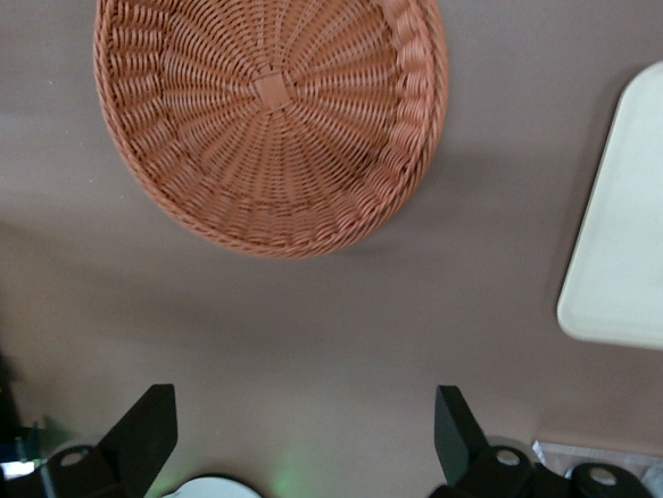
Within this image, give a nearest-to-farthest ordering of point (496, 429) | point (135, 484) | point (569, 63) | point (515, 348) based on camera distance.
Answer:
1. point (135, 484)
2. point (569, 63)
3. point (515, 348)
4. point (496, 429)

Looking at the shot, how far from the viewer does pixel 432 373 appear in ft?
1.662

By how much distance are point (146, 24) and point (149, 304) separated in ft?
0.995

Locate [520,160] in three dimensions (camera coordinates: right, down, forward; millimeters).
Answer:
(174, -81, 401)

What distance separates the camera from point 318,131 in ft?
1.342

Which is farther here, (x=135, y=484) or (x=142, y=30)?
(x=142, y=30)

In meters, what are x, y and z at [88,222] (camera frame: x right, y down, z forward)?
(-0.271, -0.030, 0.496)

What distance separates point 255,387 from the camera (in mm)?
554

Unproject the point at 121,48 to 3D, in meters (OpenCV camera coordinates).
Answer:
(-0.176, -0.168, 0.372)

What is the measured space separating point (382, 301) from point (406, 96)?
0.217 meters

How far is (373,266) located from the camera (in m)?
0.465

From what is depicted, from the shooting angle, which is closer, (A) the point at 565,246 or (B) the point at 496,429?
(A) the point at 565,246

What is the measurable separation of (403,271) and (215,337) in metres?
0.241

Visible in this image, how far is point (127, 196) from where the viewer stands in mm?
476

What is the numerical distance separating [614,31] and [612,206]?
15.0 cm

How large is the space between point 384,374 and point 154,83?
0.390 meters

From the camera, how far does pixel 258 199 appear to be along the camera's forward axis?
0.441 m

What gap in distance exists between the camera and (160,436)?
0.451 feet

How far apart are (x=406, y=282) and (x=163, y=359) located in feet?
1.060

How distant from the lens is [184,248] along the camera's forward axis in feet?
1.611

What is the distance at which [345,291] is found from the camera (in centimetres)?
48.2

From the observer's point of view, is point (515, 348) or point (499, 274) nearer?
point (499, 274)

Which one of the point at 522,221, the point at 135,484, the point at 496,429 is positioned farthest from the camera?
the point at 496,429
